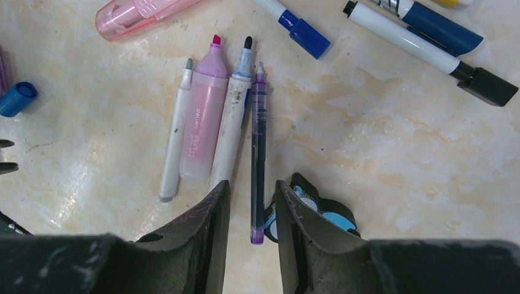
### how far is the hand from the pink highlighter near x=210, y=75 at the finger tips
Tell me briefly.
7.7 cm, roughly.

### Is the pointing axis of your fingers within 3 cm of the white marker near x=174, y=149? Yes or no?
no

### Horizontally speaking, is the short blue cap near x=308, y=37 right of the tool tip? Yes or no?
yes

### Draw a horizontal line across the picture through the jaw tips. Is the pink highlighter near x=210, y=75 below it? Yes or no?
No.

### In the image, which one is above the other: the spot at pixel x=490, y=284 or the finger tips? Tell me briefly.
In the image, the finger tips are above the spot at pixel x=490, y=284.

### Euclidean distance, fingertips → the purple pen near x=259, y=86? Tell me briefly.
About 6.5 cm straight-line.

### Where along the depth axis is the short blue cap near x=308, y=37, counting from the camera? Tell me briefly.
It's 15.4 cm away.

